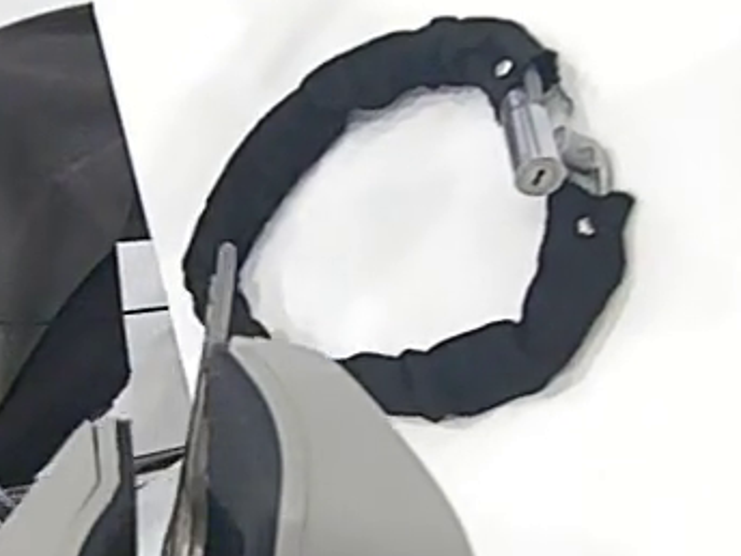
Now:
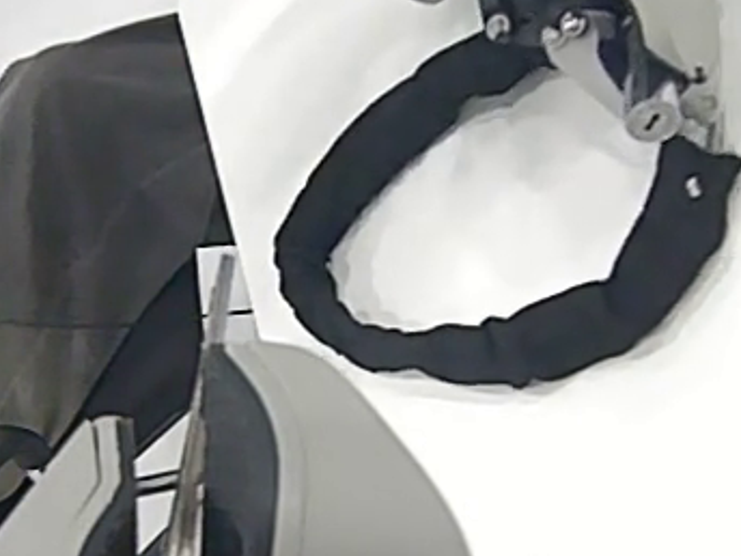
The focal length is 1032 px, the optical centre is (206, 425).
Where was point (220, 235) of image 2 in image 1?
[139, 232]
